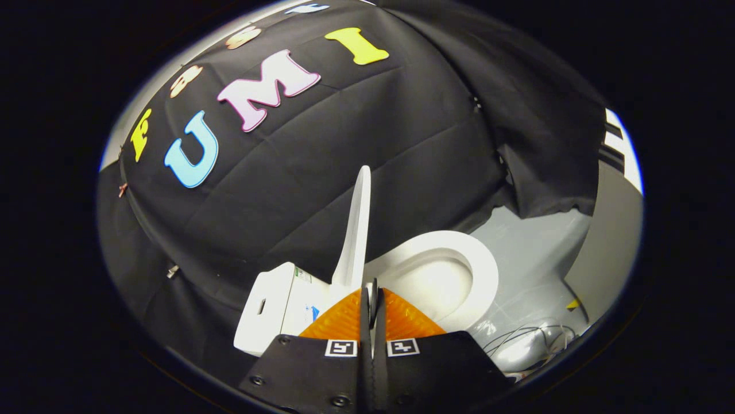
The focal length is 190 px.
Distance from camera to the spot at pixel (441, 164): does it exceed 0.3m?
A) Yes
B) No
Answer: A
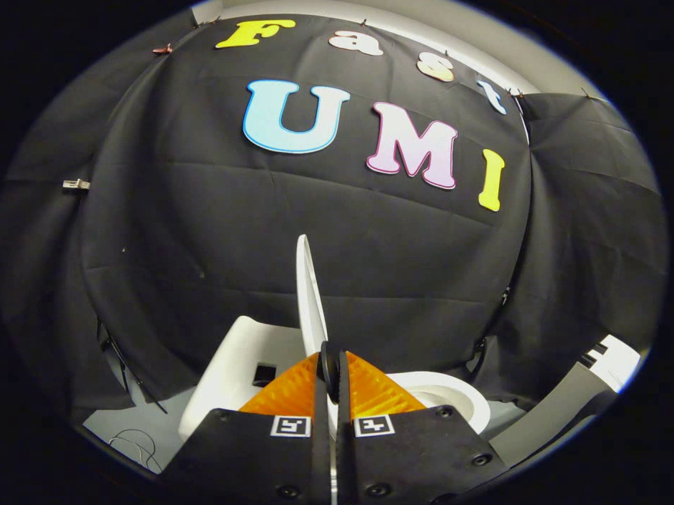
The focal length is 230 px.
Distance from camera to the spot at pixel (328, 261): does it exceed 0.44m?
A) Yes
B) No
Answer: A
